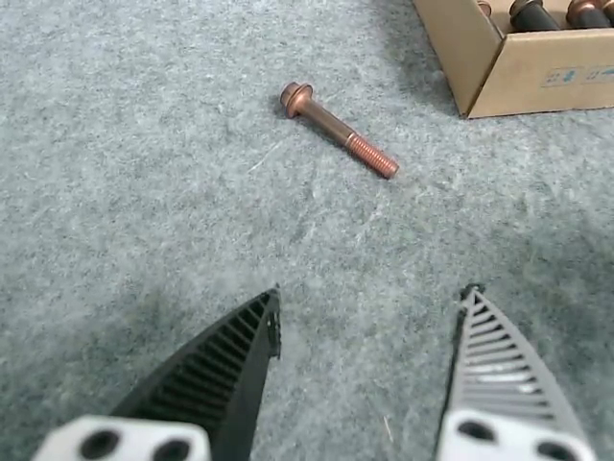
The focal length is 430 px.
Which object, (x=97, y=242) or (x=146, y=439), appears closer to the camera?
(x=146, y=439)

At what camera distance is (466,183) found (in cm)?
22.5

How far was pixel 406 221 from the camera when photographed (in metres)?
0.213

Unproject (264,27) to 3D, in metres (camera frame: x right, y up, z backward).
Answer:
(-0.029, 0.134, -0.288)

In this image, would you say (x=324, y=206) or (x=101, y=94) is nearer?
(x=324, y=206)

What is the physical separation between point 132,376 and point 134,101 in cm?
15.7

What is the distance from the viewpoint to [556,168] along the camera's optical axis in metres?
0.232

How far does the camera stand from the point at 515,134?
24.3 centimetres

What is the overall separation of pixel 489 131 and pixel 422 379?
0.146 metres

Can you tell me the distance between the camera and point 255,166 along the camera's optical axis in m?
0.229

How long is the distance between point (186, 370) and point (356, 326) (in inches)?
4.11

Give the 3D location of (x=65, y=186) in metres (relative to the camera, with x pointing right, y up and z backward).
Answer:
(-0.123, 0.022, -0.221)

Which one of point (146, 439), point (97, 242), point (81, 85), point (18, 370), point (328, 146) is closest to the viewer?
point (146, 439)

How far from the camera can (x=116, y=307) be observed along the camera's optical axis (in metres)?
0.189

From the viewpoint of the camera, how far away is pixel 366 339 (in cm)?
18.4

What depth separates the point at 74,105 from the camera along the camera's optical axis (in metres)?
0.250

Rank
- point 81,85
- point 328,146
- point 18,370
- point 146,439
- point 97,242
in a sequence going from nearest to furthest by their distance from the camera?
point 146,439 < point 18,370 < point 97,242 < point 328,146 < point 81,85

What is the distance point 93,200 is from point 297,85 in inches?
4.81

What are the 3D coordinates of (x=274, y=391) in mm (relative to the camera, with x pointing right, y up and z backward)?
(-13, -64, -173)

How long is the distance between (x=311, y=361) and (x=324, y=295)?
0.030 m

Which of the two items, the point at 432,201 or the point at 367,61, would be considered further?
the point at 367,61

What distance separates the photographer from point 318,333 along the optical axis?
0.606 ft

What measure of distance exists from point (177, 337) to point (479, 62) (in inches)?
7.80
